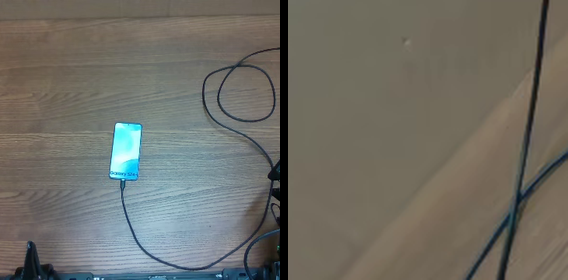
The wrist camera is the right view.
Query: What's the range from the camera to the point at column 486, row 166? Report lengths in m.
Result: Approximately 0.573 meters.
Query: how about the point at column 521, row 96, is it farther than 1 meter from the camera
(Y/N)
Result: N
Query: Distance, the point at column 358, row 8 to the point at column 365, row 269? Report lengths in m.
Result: About 0.255 meters, straight-line.
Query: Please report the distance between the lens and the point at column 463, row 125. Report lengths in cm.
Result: I'd say 65.2 centimeters.
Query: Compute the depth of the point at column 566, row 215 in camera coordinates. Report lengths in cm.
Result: The depth is 42.4 centimeters.
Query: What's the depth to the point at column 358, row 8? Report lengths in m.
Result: 0.604 meters from the camera.
